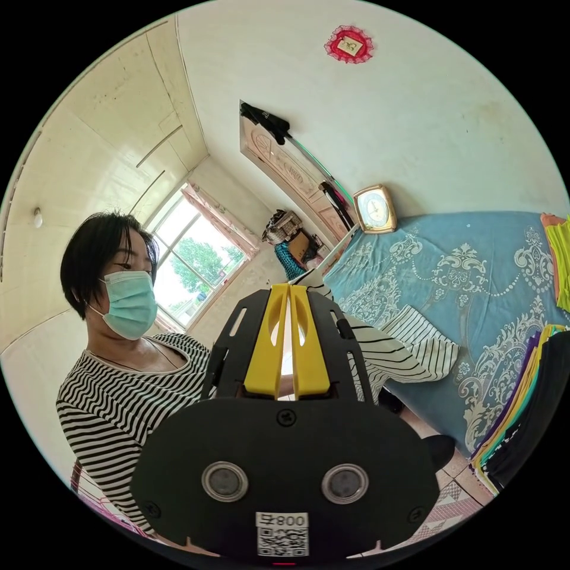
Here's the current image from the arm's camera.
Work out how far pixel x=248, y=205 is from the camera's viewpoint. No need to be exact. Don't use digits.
Three hundred thirty-one centimetres.
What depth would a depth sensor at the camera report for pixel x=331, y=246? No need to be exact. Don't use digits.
Two hundred fifty-four centimetres.
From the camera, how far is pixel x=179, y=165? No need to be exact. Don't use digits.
Two hundred forty-four centimetres.
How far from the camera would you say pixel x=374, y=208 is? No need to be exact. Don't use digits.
One hundred fifteen centimetres.
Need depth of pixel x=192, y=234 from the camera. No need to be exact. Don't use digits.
Three hundred thirty-five centimetres.
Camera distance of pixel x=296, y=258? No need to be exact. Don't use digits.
Two hundred seventy-nine centimetres.
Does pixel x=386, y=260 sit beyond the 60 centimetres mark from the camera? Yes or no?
Yes.
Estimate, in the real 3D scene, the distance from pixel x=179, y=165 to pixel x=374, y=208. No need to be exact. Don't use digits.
Three hundred seventy-three centimetres.
